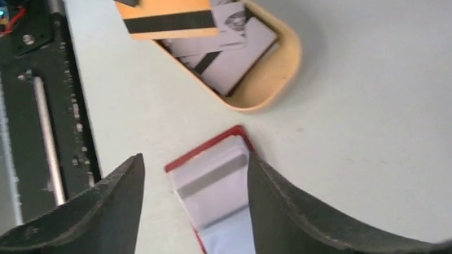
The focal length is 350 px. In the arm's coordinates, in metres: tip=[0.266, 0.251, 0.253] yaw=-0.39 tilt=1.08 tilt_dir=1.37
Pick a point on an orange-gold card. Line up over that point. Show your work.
Orange-gold card: pixel (170, 14)
Going straight down, the gripper lands at: (270, 173)
Offset right in the picture ≈ -0.045 m
Offset up in the picture ≈ 0.109 m
Picture right, in the arm's axes = (cos(yaw), sin(yaw)) = (cos(-0.39), sin(-0.39)) = (0.925, -0.380)
Picture up, in the arm's axes = (-sin(yaw), cos(yaw)) = (0.380, 0.925)
Move = offset right * picture right + offset up * picture up = -0.045 * (0.925, -0.380) + 0.109 * (0.380, 0.925) = (0.000, 0.118) m
Goal = tip + move = (0.266, 0.251) + (0.000, 0.118) = (0.266, 0.369) m
Distance to move = sqrt(0.000^2 + 0.118^2) = 0.118 m
Lined up to begin with (within 0.02 m)? 0.118 >= 0.02, so no
